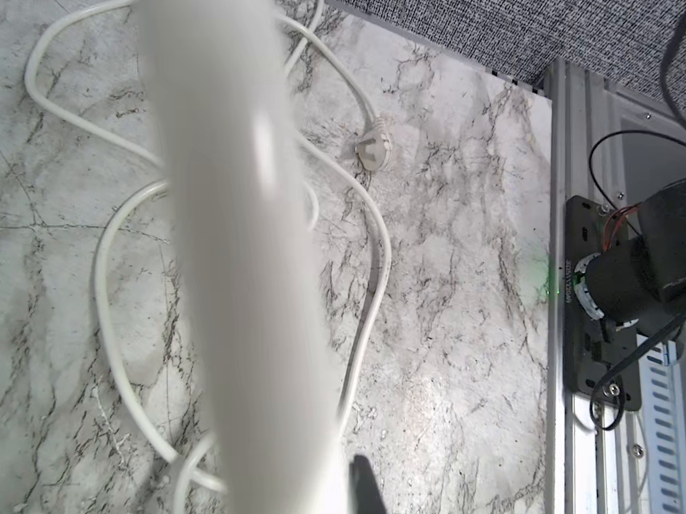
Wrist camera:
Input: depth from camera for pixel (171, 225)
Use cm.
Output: Looks like 29.9 centimetres.
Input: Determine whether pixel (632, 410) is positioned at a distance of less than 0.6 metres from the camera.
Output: Yes.
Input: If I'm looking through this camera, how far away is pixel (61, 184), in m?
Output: Looks like 0.291 metres.
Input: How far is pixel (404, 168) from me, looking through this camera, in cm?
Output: It's 38.5 centimetres away.
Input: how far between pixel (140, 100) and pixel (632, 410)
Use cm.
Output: About 50.6 centimetres apart.
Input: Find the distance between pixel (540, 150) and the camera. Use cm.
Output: Roughly 44.6 centimetres from the viewpoint.
